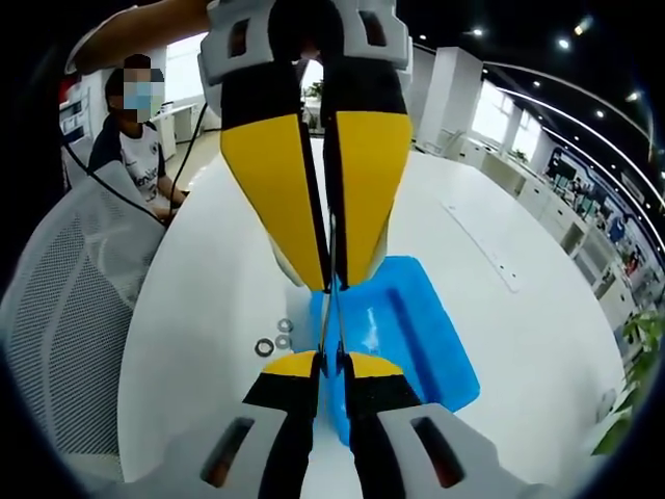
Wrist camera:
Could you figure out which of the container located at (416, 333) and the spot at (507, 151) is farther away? The spot at (507, 151) is more distant.
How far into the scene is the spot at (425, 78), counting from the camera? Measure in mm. Looks like 3064 millimetres.
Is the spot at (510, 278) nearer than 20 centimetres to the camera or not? No
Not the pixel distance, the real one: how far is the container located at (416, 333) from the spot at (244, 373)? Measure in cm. Straight line: 17.8 centimetres.
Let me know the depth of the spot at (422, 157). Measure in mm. 809 millimetres, roughly.
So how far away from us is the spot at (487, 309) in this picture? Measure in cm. About 25.9 centimetres from the camera.
